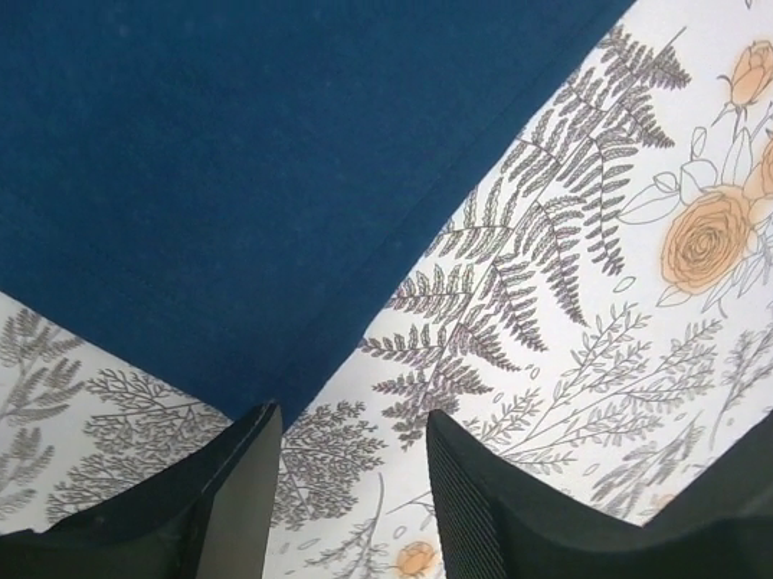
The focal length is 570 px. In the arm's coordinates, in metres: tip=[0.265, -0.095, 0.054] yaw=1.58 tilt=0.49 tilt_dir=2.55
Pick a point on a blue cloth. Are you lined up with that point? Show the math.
Blue cloth: at (208, 183)
Spot straight below the gripper: (314, 351)
Offset right in the image ≈ -0.027 m
Offset up in the image ≈ 0.055 m
Image right, in the arm's axes = (cos(yaw), sin(yaw)) = (cos(1.58), sin(1.58)) = (-0.009, 1.000)
Image up, in the arm's axes = (-sin(yaw), cos(yaw)) = (-1.000, -0.009)
Move = offset right × image right + offset up × image up = -0.027 × (-0.009, 1.000) + 0.055 × (-1.000, -0.009) = (-0.055, -0.027) m
Target = tip + move = (0.265, -0.095) + (-0.055, -0.027) = (0.210, -0.122) m
Distance to move = √((-0.055)² + (-0.027)²) = 0.061 m
Lined up (within 0.02 m)? 0.061 ≥ 0.02, so no
